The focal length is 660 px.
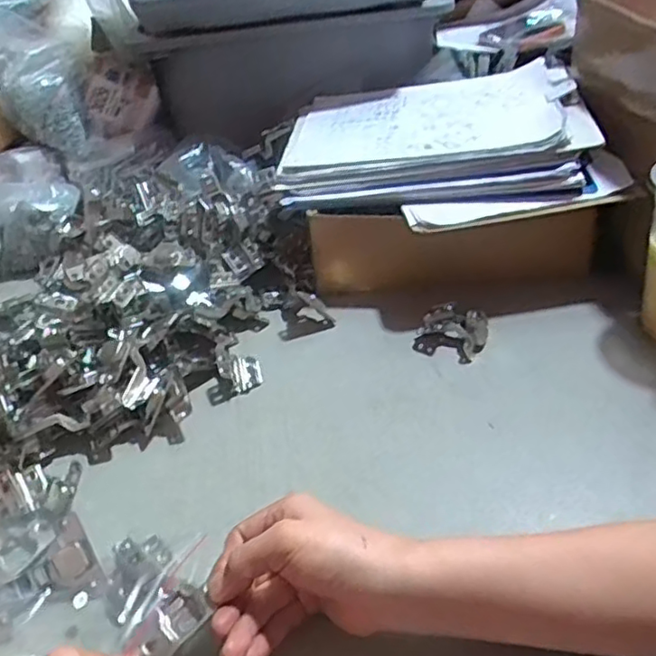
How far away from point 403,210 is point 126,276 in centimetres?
28.1

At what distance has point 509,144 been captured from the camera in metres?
0.64

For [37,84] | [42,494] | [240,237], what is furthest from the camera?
[37,84]

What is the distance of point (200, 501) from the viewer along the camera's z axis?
1.713ft

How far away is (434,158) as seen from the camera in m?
0.65

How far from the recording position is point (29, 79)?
2.605ft

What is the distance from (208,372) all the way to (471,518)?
0.28 m

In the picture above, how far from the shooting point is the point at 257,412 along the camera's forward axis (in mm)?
593

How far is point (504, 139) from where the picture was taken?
0.65 metres

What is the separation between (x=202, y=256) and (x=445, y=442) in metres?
0.32

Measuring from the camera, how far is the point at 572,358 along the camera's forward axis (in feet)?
1.96

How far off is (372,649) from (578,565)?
0.17 meters

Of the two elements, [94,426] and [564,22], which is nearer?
[94,426]

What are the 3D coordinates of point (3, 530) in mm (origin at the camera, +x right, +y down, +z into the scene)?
(-249, 155, 502)

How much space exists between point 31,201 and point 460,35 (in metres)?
0.69

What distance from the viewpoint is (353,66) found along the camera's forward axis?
86.1cm

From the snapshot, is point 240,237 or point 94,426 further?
point 240,237

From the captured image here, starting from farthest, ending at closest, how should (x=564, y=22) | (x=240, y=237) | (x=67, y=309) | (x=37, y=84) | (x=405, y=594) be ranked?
1. (x=564, y=22)
2. (x=37, y=84)
3. (x=240, y=237)
4. (x=67, y=309)
5. (x=405, y=594)

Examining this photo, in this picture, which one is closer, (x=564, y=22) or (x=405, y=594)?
(x=405, y=594)

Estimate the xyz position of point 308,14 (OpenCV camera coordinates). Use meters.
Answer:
(-0.024, -0.392, 0.819)

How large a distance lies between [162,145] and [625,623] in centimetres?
77.2

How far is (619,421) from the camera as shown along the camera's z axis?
1.756 feet

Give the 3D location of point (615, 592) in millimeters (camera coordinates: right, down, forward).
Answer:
(152, 140, 346)
